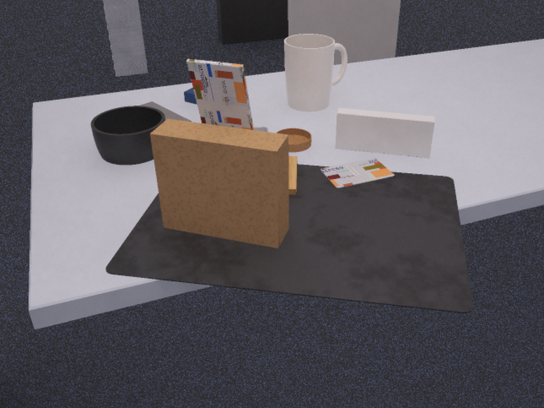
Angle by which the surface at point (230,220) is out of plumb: 0°
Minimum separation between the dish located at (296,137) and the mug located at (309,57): 92 millimeters
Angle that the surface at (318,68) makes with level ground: 89°
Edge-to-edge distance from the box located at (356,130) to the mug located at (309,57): 116 millimeters
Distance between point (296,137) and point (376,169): 146 millimeters
